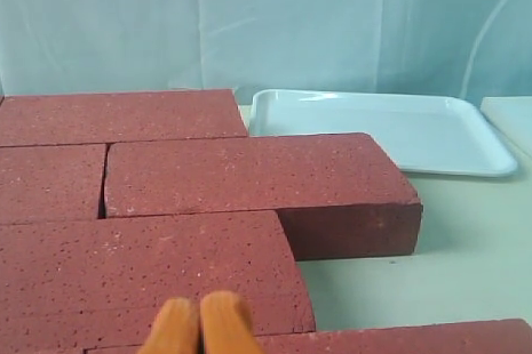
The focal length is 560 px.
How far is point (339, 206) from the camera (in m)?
0.411
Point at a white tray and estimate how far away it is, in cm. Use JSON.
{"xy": [431, 134], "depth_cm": 62.7}
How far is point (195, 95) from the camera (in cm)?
59.3
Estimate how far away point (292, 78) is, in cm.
71.1
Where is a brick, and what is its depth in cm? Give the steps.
Position in the image: (346, 202)
Endpoints: (106, 204), (416, 193)
Apparent size = sqrt((416 - 106)^2 + (204 - 193)^2) = 310 px
Physical size ≈ 23.1 cm
Distance from the camera = focal length * physical size / apparent size = 560 * 23.1 / 310 = 41.7 cm
